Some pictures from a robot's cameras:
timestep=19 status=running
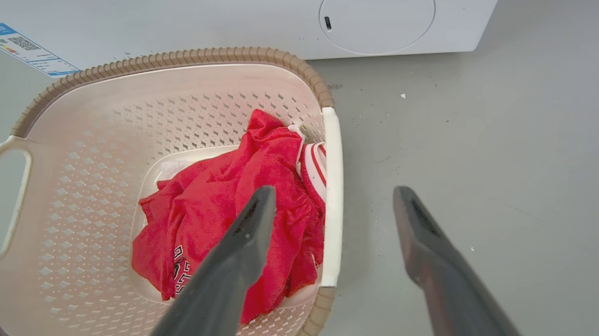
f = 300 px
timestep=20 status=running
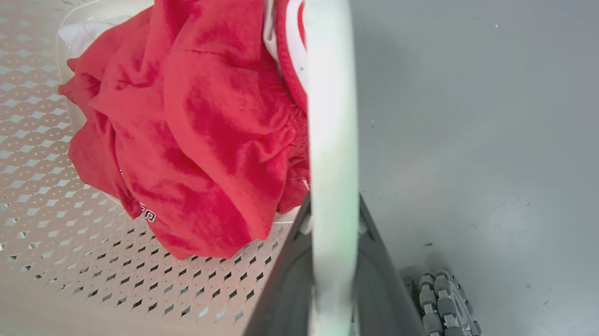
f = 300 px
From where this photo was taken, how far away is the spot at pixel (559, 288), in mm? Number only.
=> 257
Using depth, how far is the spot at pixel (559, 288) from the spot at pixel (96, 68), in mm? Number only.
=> 462
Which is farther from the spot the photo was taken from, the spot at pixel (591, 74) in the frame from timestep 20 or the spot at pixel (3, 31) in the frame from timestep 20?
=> spot at pixel (3, 31) in the frame from timestep 20
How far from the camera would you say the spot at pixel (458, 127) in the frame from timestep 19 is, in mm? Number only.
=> 342
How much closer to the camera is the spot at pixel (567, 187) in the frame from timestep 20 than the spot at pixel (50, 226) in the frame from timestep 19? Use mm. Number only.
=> 83
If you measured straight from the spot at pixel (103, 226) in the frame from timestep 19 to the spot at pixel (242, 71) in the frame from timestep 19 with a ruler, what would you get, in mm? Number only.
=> 251
